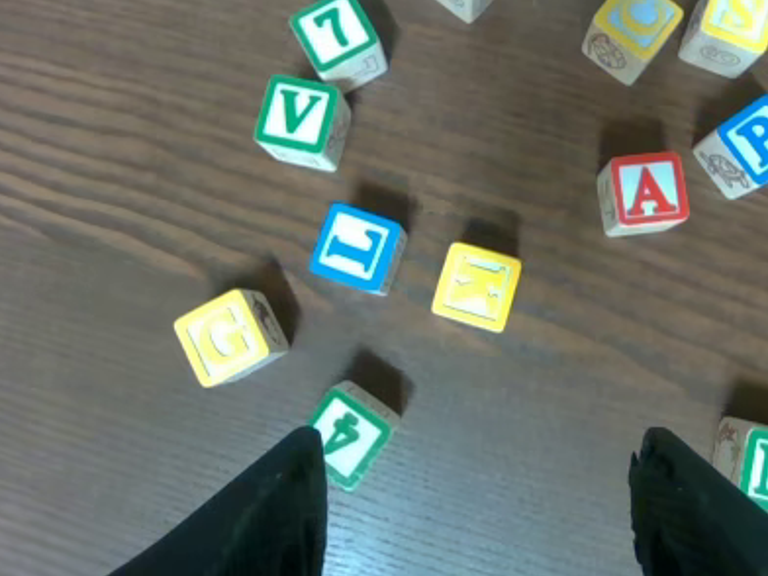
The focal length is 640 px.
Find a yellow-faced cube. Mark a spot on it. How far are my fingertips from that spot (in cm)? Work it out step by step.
Where the fingertips would meet: pixel (469, 465), depth ≈ 9.5 cm
Yellow-faced cube: pixel (232, 339), depth ≈ 25.3 cm
Forward = object depth − fingertip depth = 25.3 − 9.5 = 15.8 cm
Right of the fingertips ≈ -9.6 cm
Down from the fingertips ≈ 0.6 cm
Distance = √(forward² + right² + down²) = √(15.8² + (-9.6)² + 0.6²) = 18.5 cm
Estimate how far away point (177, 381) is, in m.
0.280
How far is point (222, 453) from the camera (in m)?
0.277
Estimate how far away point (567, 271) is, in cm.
28.8
